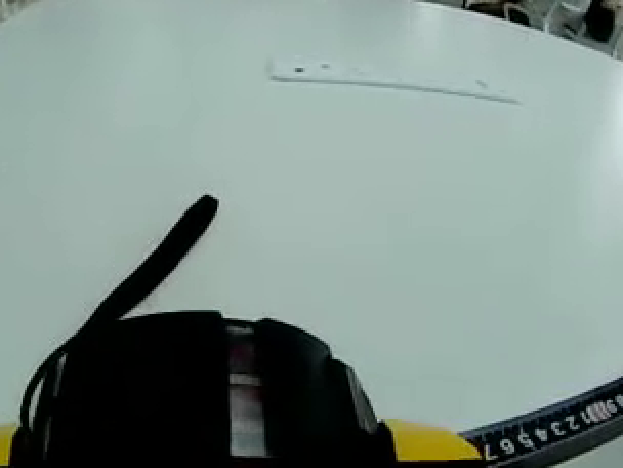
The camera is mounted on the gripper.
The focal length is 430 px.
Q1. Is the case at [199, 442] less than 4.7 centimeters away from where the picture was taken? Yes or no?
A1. No

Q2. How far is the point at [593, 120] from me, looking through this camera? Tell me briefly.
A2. Estimated at 49.1 centimeters.

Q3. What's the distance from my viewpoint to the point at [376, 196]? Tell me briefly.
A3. Estimated at 27.4 centimeters.

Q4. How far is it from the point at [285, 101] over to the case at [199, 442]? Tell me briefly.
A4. It comes to 33.4 centimeters.

